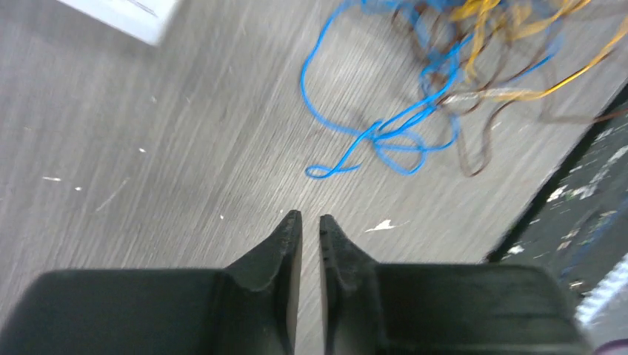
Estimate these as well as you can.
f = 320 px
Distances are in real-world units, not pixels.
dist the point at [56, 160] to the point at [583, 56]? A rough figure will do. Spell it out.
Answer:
Thirty-eight centimetres
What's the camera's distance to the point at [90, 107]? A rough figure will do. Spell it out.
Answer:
Twenty-one centimetres
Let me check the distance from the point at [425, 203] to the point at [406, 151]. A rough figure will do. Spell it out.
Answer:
Five centimetres
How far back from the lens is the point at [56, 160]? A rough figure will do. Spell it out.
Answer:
Twenty-two centimetres
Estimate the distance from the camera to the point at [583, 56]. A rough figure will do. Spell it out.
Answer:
Twenty-three centimetres
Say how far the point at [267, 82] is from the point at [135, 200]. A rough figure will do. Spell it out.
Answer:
Thirteen centimetres
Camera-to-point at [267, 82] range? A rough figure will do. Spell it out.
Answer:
Twenty-two centimetres
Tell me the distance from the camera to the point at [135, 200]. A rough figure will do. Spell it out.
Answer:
Twenty-three centimetres
